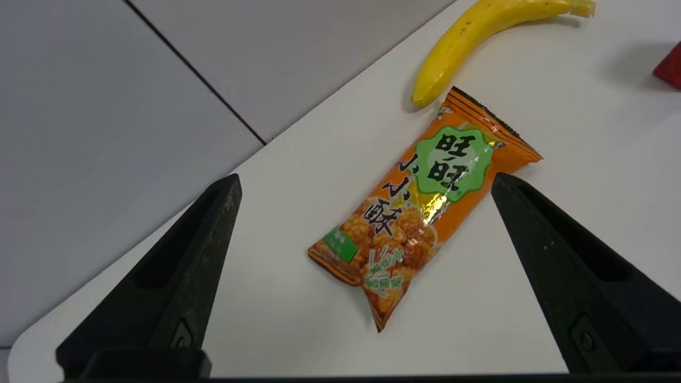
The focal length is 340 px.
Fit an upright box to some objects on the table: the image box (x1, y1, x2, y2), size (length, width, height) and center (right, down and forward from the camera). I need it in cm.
1. orange snack bag: [308, 87, 542, 331]; [21.5, 9.7, 5.4]; [7.8, 0.8, 31.4] cm

